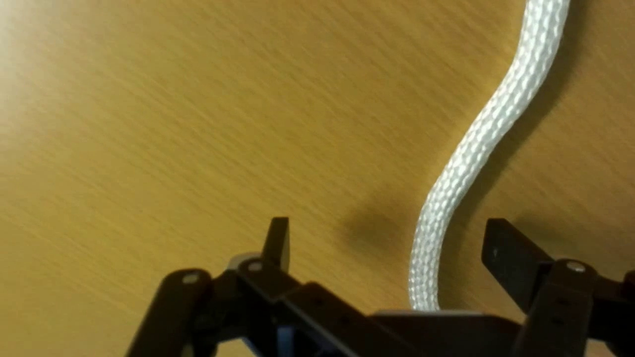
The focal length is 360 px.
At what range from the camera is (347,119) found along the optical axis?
0.160 metres

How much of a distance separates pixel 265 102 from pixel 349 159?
1.81 inches

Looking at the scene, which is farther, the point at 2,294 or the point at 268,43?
the point at 2,294

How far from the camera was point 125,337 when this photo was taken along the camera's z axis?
0.733 feet

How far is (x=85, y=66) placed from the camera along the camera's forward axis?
0.542 feet

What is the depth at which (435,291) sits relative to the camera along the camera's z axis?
0.174 m

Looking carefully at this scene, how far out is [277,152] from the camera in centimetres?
16.9

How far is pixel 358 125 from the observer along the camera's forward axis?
161mm

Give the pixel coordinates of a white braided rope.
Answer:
(468, 148)

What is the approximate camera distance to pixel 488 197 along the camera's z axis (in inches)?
6.52

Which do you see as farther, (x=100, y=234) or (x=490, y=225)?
(x=100, y=234)

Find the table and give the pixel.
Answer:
(198, 148)

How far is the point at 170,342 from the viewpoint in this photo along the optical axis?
0.083m

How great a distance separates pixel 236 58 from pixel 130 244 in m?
0.117

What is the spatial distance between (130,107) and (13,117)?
0.063 m

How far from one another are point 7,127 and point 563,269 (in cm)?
24.7

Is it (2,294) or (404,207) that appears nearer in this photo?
(404,207)

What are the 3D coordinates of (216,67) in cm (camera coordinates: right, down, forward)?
(-4.5, -4.9, 15.8)

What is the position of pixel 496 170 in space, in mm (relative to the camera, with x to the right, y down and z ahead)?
(78, -5, 161)
